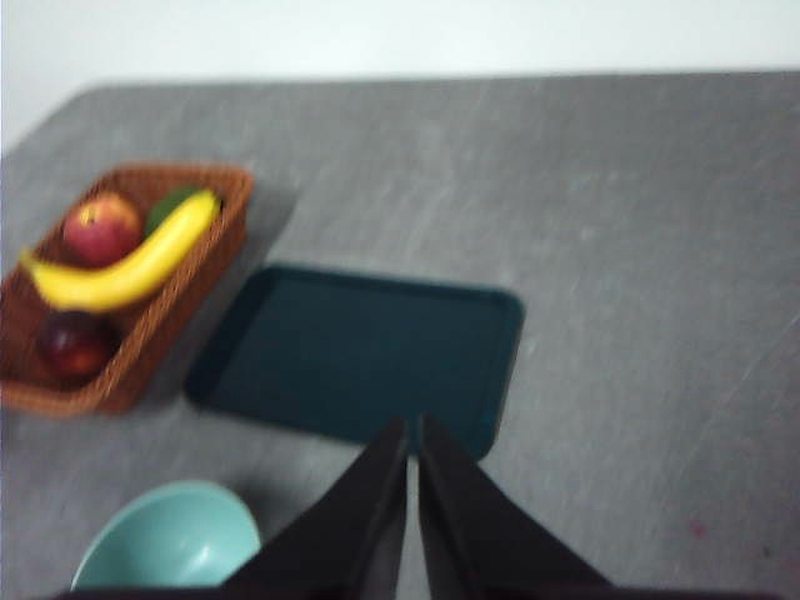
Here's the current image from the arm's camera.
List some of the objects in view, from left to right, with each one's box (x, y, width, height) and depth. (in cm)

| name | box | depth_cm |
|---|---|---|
| brown wicker basket | [0, 164, 252, 254] | 45.6 |
| yellow banana | [20, 190, 200, 122] | 51.6 |
| red apple | [36, 311, 83, 69] | 47.1 |
| red apple | [62, 191, 82, 77] | 53.9 |
| teal bowl | [72, 481, 188, 108] | 38.9 |
| green avocado | [145, 186, 56, 52] | 55.8 |
| dark green tray | [185, 266, 339, 192] | 47.7 |

